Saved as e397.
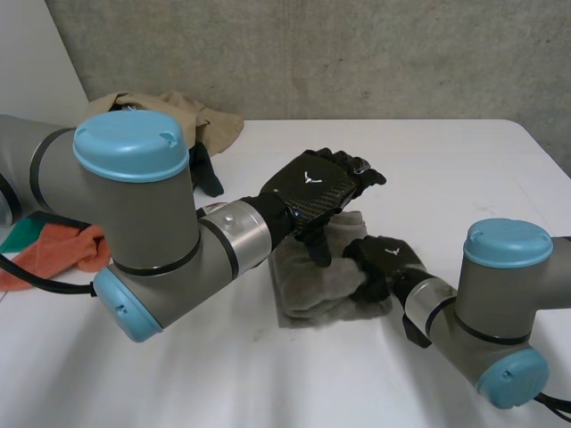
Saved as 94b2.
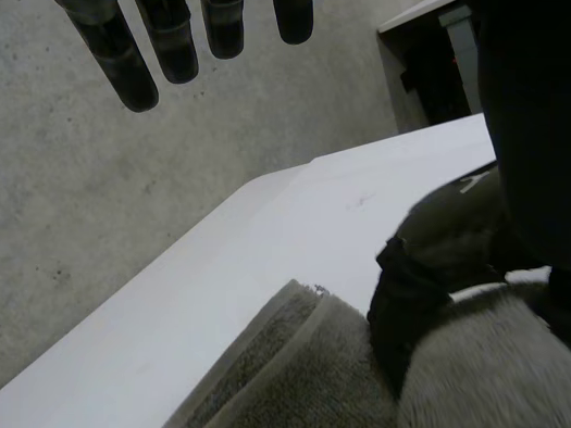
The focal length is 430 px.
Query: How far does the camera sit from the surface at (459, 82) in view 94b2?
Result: 171 cm.
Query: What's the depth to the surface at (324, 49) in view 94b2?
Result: 129 cm.
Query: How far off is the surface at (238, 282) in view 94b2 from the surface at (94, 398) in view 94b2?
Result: 18 cm.
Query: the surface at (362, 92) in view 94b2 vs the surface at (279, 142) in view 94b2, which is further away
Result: The surface at (362, 92) in view 94b2.
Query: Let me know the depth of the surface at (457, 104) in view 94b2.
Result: 174 cm.
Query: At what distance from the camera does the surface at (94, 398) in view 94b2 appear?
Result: 43 cm.
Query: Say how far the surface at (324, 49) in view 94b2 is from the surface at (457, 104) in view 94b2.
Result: 75 cm.
